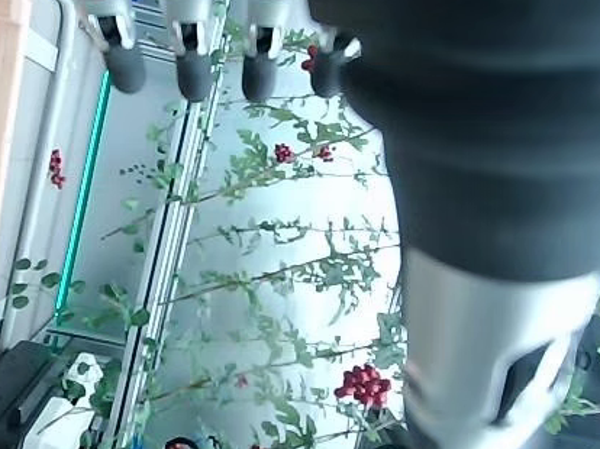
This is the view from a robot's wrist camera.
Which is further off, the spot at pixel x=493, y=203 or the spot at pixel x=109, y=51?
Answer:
spot at pixel x=109, y=51
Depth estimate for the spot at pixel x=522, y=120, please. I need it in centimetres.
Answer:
6.1
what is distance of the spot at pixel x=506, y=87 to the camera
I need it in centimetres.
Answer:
6.0
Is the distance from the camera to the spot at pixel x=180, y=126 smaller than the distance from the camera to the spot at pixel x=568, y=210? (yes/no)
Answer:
no
